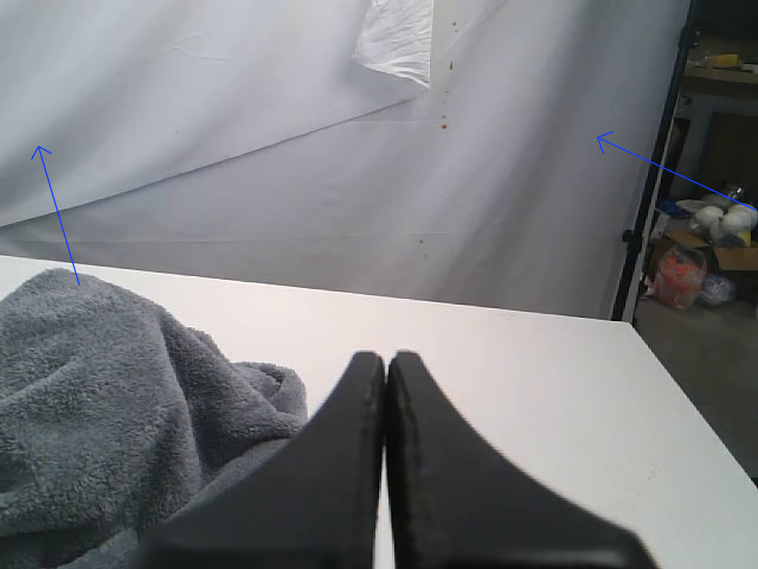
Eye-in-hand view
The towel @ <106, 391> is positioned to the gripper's left.
